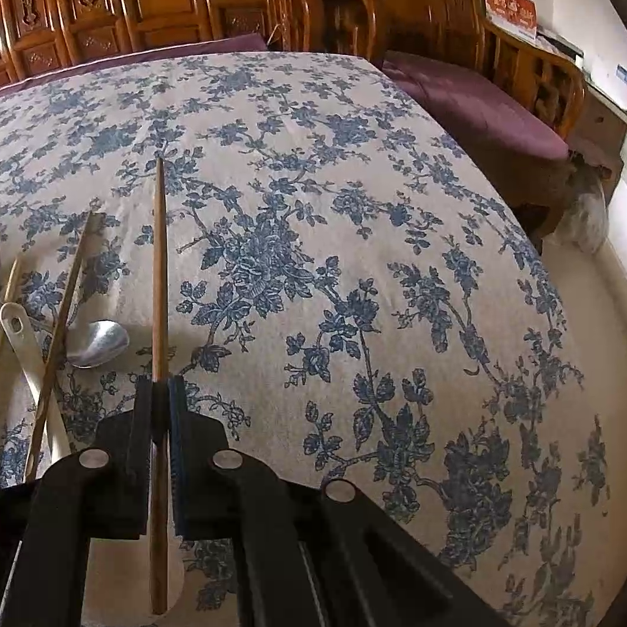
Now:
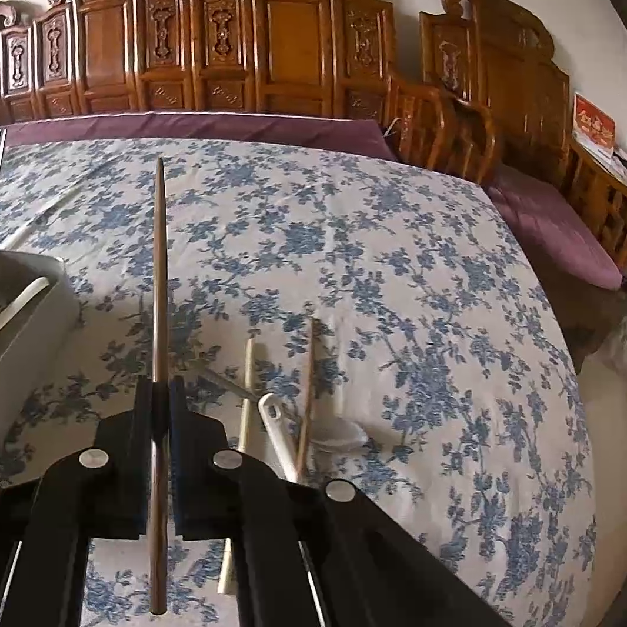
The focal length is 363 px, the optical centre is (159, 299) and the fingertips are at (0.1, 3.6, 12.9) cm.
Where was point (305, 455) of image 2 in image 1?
[54, 372]
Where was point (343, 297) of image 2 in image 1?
[143, 182]
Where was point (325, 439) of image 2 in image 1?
[78, 350]
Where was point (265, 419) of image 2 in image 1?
[8, 334]
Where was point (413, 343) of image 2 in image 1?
[236, 212]
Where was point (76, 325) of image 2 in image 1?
out of view
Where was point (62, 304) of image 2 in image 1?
out of view
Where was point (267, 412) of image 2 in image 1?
[9, 326]
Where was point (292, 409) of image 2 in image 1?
[51, 319]
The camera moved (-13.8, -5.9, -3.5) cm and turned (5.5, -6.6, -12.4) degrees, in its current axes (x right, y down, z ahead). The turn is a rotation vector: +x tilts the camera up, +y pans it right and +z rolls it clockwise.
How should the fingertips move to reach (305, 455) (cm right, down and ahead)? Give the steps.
Match in image 1: (54, 372)
Lens distortion: too large to triangulate
Estimated depth ≈ 21.2 cm
Right of the camera ≈ 9.7 cm
Down from the camera ≈ 10.4 cm
Offset = (right, down, depth) - fingertips = (9.7, 10.4, 21.2) - (0.1, 3.6, 12.9) = (9.6, 6.8, 8.3) cm
Between the fingers? no
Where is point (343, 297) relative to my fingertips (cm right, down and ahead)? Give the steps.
Match in image 1: (143, 182)
Lens distortion: too large to triangulate
Estimated depth ≈ 31.1 cm
Right of the camera ≈ 17.4 cm
Down from the camera ≈ -0.2 cm
Offset = (right, down, depth) - fingertips = (17.4, -0.2, 31.1) - (0.1, 3.6, 12.9) = (17.3, -3.8, 18.2) cm
Between the fingers? no
